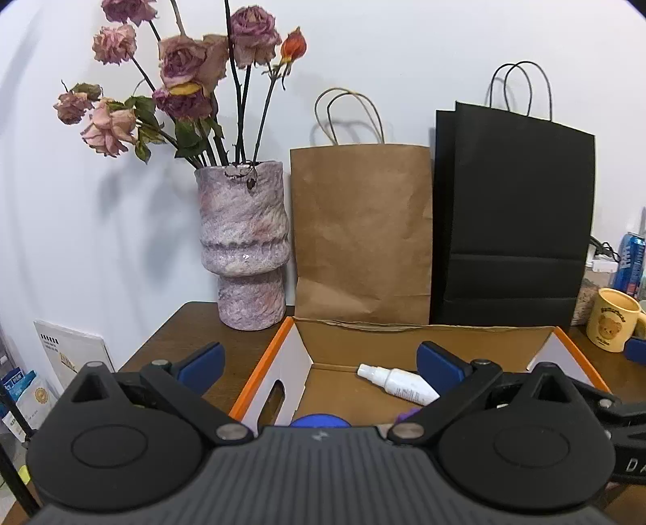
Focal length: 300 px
Operator: What's the additional depth of the brown paper bag seen at (361,234) compared with the open cardboard box seen at (390,343)? Use millimeters.
Robot: 92
Operator: Looking at this photo, is the white spray bottle seen at (397,384) farther from the camera than the black paper bag seen at (512,222)?
Robot: no
Operator: How far off is the surface at (96,182) from the open cardboard box seen at (390,343)? Use millimeters.
Robot: 649
Operator: What is the depth value of the surface at (542,301)? Use millimeters.
Robot: 367
Operator: Tell me how far into the scene the surface at (509,146) sits, measured from the camera. Use millimeters.
Robot: 312
